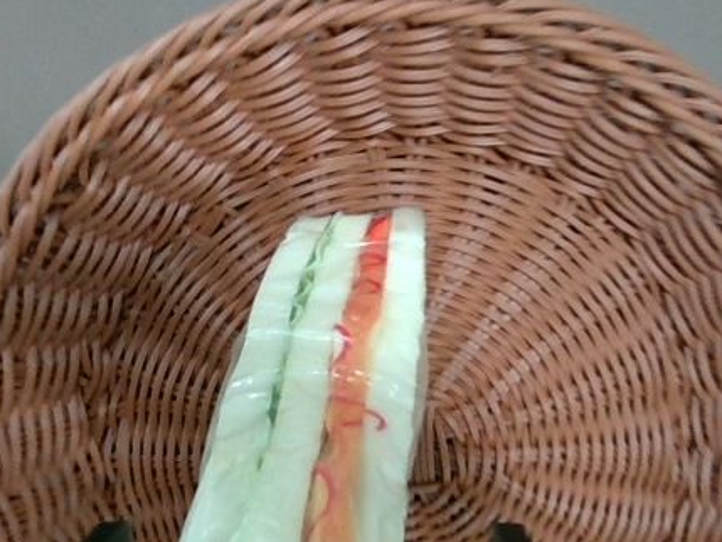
[request] Which is closer to where the photo was taken from, the spot at pixel (480, 88) or the sandwich at (318, 455)?
Options: the spot at pixel (480, 88) | the sandwich at (318, 455)
[reply] the sandwich at (318, 455)
[request] Less than 30 cm between the lens and the spot at pixel (367, 83)?
Options: Yes | No
[reply] Yes
[request] I'd like the distance from the camera to the spot at pixel (194, 307).
Options: 24.3 cm | 12.5 cm
[reply] 24.3 cm
[request] In this picture, how far from the camera is the spot at pixel (361, 192)?
Options: 23.9 cm | 43.4 cm
[reply] 23.9 cm
[request] What's the camera's distance to the spot at pixel (398, 280)?
Options: 31.0 cm | 19.4 cm
[reply] 19.4 cm
[request] How far is the sandwich at (318, 455) from the spot at pixel (685, 105)?
Options: 6.6 cm | 31.1 cm | 3.1 cm | 14.3 cm
[reply] 14.3 cm
[request] How far does the spot at pixel (709, 303) lie from the point of view of this shot?
Options: 10.9 cm | 22.3 cm
[reply] 22.3 cm
